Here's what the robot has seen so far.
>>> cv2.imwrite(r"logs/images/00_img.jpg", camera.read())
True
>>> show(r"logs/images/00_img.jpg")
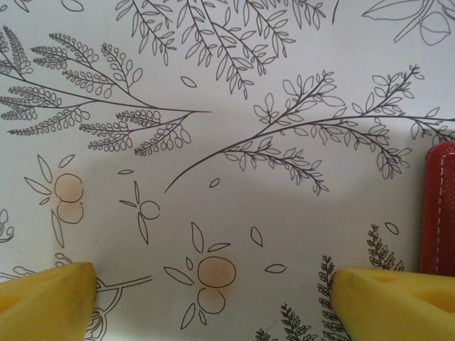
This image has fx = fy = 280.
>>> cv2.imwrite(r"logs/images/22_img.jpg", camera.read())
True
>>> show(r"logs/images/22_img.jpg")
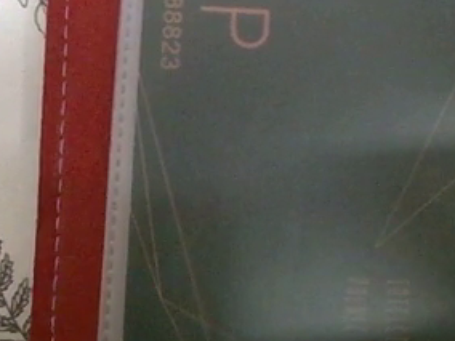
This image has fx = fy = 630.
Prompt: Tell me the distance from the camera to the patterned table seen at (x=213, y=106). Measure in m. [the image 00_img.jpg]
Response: 0.090 m

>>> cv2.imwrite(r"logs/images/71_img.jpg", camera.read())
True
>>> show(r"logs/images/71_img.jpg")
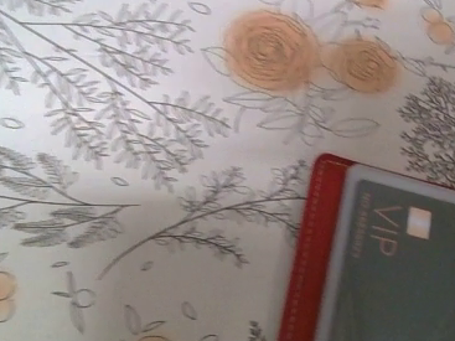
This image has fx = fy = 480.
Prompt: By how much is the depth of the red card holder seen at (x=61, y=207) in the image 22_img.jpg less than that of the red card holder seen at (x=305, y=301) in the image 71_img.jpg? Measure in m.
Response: 0.070 m

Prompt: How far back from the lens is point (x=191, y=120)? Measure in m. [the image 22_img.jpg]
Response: 0.093 m

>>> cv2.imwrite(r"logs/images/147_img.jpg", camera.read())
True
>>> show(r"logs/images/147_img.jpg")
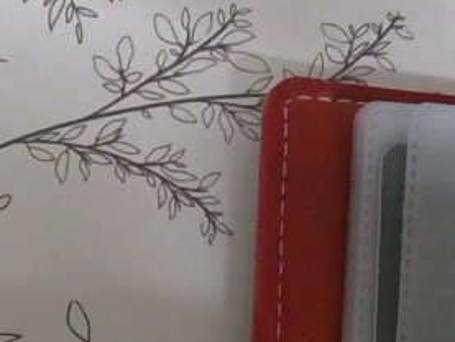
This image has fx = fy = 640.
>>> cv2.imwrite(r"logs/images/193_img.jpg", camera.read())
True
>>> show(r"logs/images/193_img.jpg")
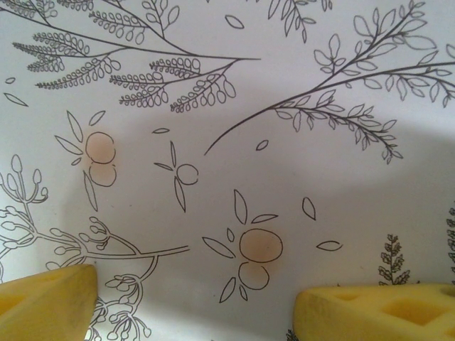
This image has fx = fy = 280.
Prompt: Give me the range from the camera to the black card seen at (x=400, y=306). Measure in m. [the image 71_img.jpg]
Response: 0.164 m

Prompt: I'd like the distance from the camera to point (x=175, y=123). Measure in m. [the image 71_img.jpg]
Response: 0.196 m

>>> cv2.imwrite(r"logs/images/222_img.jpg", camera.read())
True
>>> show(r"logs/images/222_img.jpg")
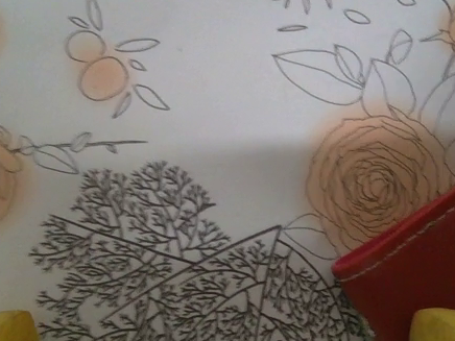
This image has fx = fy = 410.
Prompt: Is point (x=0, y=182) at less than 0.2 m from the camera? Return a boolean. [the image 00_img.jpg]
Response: true

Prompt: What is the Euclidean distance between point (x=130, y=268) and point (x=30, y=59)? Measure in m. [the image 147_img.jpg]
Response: 0.037 m

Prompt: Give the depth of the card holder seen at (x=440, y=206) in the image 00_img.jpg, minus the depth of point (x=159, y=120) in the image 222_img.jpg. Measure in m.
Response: -0.026 m

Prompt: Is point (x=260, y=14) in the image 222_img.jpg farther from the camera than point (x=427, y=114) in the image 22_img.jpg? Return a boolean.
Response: true

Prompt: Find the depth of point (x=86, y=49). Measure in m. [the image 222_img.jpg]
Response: 0.107 m

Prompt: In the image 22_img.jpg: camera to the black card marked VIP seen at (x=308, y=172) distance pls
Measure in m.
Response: 0.092 m

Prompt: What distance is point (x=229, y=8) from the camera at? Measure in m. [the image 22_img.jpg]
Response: 0.092 m

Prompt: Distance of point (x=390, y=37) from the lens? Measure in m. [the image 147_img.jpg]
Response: 0.111 m

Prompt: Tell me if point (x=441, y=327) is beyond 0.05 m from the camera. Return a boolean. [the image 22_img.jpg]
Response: true

